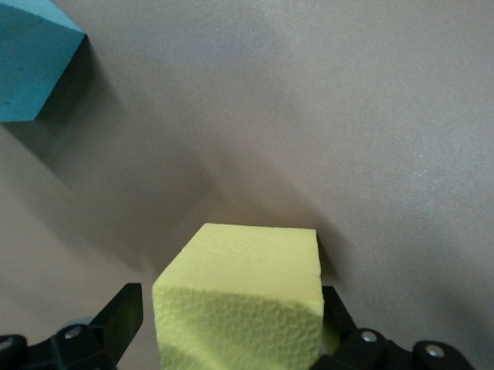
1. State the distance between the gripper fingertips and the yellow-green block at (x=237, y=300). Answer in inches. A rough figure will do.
3 inches
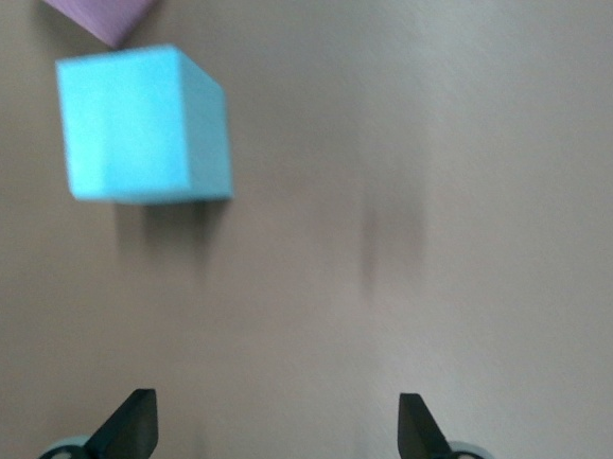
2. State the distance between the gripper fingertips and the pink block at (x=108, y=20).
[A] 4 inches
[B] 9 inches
B
